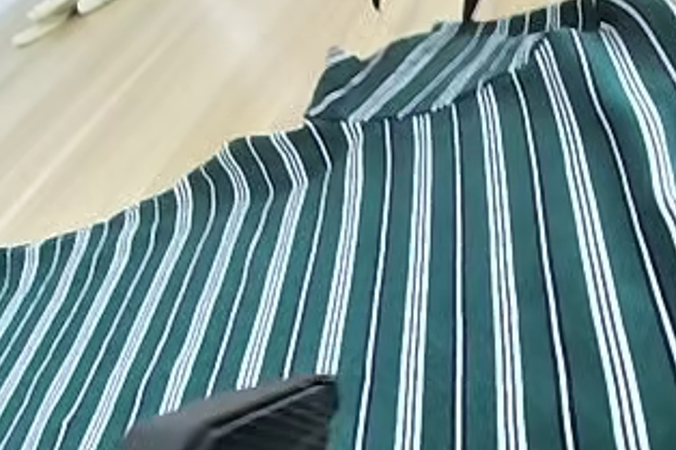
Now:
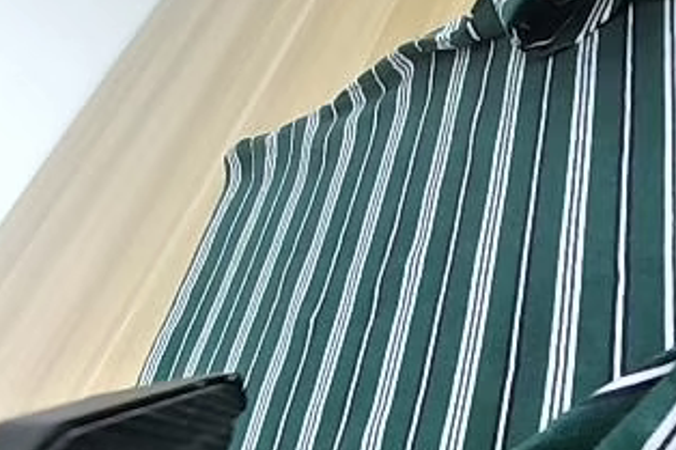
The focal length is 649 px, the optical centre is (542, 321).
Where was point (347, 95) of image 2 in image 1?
[124, 215]
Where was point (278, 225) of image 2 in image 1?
[32, 333]
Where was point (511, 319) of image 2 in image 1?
hidden
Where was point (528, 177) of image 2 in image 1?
[297, 295]
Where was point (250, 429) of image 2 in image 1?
out of view
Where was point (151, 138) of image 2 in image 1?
out of view
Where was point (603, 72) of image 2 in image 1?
[366, 216]
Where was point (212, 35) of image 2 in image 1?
out of view
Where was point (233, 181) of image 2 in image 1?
out of view
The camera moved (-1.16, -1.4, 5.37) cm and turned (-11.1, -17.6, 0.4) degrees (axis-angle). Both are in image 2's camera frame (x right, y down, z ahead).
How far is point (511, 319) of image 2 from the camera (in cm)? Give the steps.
In image 1: hidden, so can't triangulate
Depth ≈ 20.2 cm
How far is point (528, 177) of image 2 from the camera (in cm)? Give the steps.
In image 1: (297, 295)
Lens distortion: small
Without the rotation = (297, 295) rotated by (11.1, 17.6, -0.4) degrees = (504, 172)
Disparity in x = 504 - 528 = -24 px
Pixels from centre = 504 - 542 = -38 px
Depth = (focal length × move right - pixels from centre × move ahead) / disparity = (649 × (-1.16) - (-38) × 5.37) / (-24) = (-752.84 - (-204.06)) / (-24) = -548.78 / (-24) = 22.9 cm
